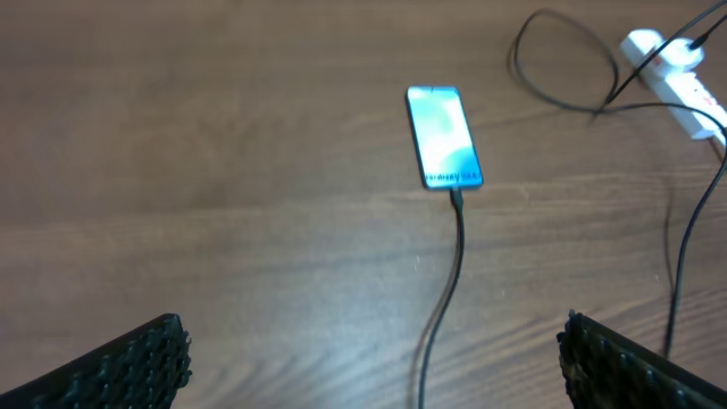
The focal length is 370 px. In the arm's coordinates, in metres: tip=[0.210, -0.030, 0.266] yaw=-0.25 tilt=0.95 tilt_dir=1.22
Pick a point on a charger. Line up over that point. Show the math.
Charger: at (461, 232)
Spot straight below the gripper: (321, 382)
Offset right in the picture ≈ 0.150 m
Offset up in the picture ≈ 0.157 m
Picture right, in the arm's axes = (cos(yaw), sin(yaw)) = (cos(-0.25), sin(-0.25)) = (0.969, -0.247)
Picture up, in the arm's axes = (-sin(yaw), cos(yaw)) = (0.247, 0.969)
Move = offset right × picture right + offset up × picture up = 0.150 × (0.969, -0.247) + 0.157 × (0.247, 0.969) = (0.184, 0.115) m
New position = tip + move = (0.210, -0.030) + (0.184, 0.115) = (0.394, 0.085) m
Distance to move = √(0.184² + 0.115²) = 0.217 m
Lined up before the move (within 0.02 m)? 0.217 ≥ 0.02, so no
